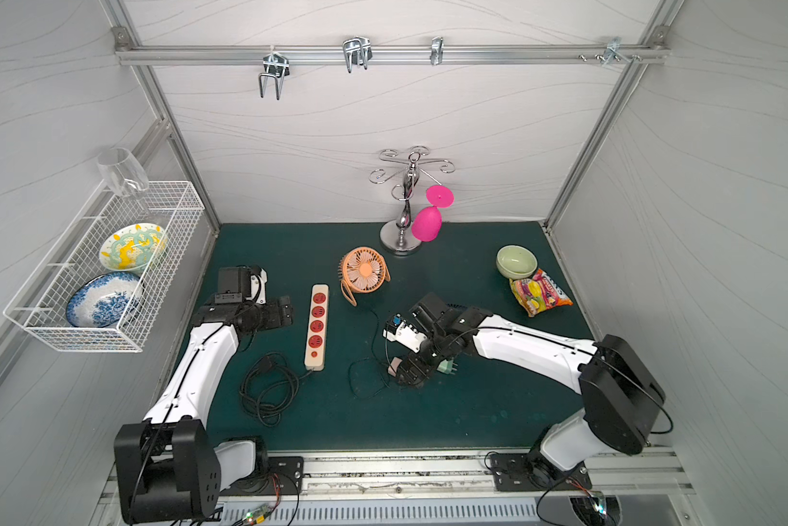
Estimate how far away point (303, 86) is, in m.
0.91
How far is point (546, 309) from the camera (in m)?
1.00
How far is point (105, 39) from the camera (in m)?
0.76
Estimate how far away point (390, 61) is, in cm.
81.0
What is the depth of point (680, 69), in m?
0.78
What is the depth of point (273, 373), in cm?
88.4
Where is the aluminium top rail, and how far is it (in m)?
(125, 54), 0.787 m
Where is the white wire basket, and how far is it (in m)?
(113, 281), 0.644 m
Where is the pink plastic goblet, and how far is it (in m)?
(426, 226), 1.017 m
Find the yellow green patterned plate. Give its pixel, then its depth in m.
(135, 246), 0.723 m
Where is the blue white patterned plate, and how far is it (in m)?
(100, 300), 0.639 m
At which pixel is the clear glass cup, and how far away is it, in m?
(117, 164), 0.648 m
